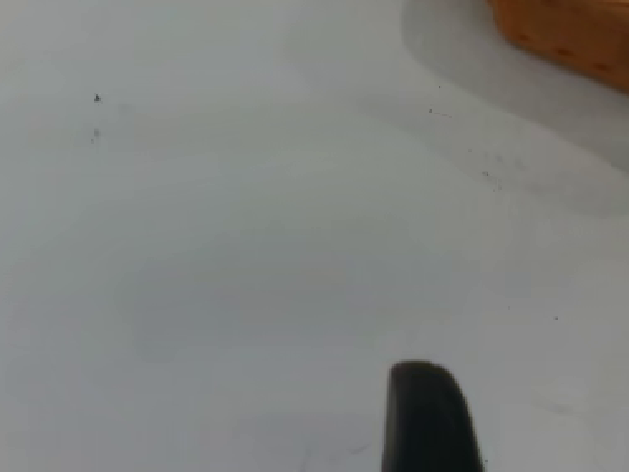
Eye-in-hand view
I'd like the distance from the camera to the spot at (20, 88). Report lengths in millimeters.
Approximately 500 mm.

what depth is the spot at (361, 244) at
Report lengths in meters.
The camera is 0.467 m from the spot at (361, 244).

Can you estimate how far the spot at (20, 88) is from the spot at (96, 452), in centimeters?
That's roughly 19.0 cm.

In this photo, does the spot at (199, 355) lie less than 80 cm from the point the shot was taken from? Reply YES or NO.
YES

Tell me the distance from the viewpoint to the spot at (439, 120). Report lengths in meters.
Around 0.496 m.

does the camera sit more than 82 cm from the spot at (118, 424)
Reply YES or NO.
NO

